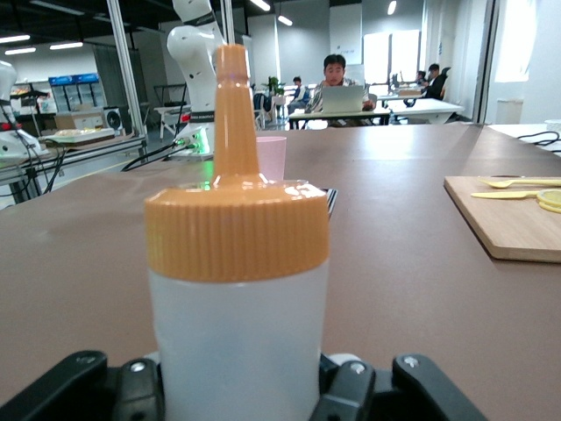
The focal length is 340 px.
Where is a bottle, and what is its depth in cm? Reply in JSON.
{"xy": [238, 241], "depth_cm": 7.6}
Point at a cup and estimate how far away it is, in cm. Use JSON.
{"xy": [272, 146], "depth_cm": 55.1}
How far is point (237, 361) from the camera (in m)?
0.081
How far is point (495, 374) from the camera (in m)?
0.240
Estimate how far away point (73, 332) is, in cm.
31.2
